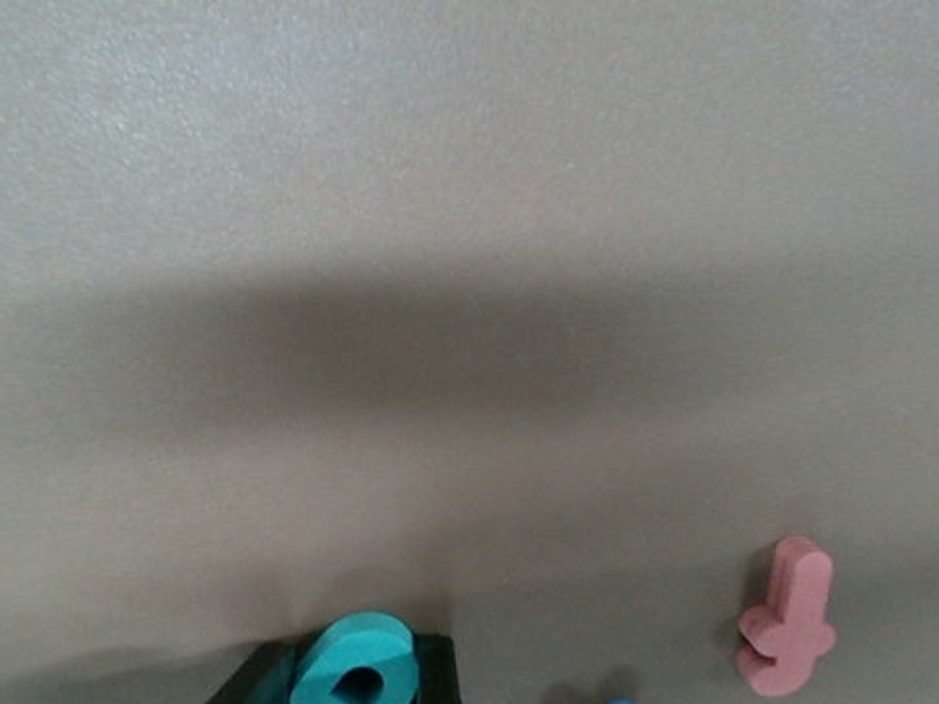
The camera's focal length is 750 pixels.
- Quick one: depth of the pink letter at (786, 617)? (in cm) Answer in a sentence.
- The pink letter at (786, 617) appears at a camera distance of 15.6 cm.
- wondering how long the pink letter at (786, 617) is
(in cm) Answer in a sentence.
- Along its longest axis, the pink letter at (786, 617) measures 3.4 cm.
